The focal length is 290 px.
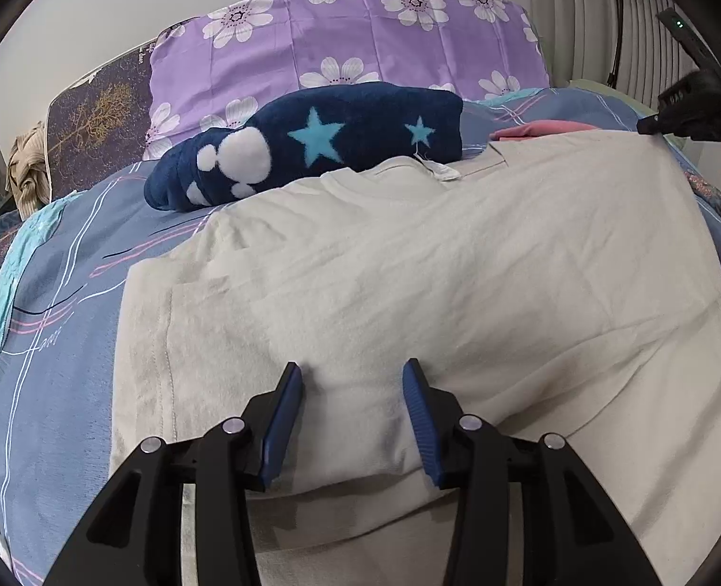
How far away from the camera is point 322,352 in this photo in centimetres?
11.9

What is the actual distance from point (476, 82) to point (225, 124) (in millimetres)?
800

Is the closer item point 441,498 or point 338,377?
point 441,498

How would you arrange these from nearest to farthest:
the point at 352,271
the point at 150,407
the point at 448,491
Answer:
the point at 448,491
the point at 150,407
the point at 352,271

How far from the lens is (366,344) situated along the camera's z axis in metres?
0.119

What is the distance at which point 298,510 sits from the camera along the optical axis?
0.079 m

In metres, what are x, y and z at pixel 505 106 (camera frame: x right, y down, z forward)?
(0.368, -0.469, 0.560)

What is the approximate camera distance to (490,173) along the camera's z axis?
0.213 meters

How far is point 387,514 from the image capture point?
77 millimetres

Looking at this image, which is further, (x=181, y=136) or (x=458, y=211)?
(x=181, y=136)

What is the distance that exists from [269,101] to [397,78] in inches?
15.02

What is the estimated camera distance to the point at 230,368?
0.387 feet

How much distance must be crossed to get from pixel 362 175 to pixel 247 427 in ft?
0.666

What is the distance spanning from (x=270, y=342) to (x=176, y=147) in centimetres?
30.4

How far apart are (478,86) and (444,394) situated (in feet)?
3.406

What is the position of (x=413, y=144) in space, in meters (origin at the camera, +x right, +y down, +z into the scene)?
(0.048, -0.132, 0.235)

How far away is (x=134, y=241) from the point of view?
10.10 inches

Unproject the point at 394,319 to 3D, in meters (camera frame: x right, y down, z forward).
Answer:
(0.014, 0.011, 0.124)

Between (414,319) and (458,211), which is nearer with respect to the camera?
(414,319)

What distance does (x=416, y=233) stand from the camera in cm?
16.0

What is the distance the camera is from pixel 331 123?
0.234 m

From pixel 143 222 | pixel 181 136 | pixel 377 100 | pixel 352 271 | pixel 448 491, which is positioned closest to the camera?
pixel 448 491

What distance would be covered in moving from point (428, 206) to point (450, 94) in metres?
0.142
